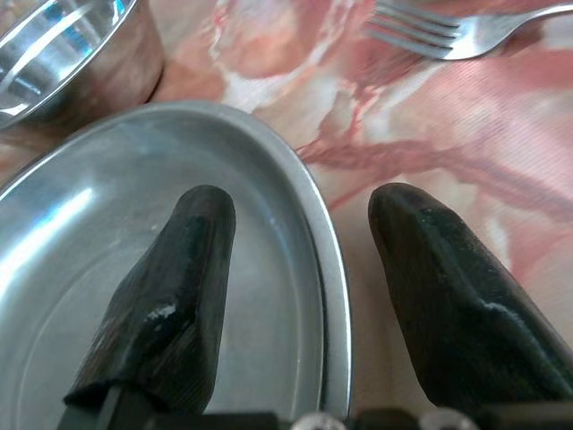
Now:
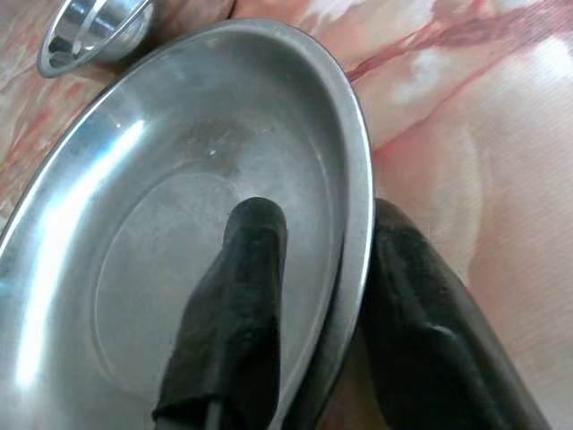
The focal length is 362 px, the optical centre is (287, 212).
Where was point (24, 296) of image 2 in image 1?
out of view
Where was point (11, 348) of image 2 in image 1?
out of view
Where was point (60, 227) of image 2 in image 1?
out of view
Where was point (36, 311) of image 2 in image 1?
out of view
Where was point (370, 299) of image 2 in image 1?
on the gripper
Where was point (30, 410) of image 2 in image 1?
out of view
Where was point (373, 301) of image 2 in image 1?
on the gripper
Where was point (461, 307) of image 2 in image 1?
on the gripper
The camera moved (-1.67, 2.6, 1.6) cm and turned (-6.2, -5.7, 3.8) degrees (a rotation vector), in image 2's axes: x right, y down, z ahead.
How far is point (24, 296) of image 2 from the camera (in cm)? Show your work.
Same point in image 1: out of view, so can't triangulate
Estimated depth ~ 17.1 cm
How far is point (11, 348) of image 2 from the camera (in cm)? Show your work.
Same point in image 1: out of view, so can't triangulate
Estimated depth ~ 16.1 cm
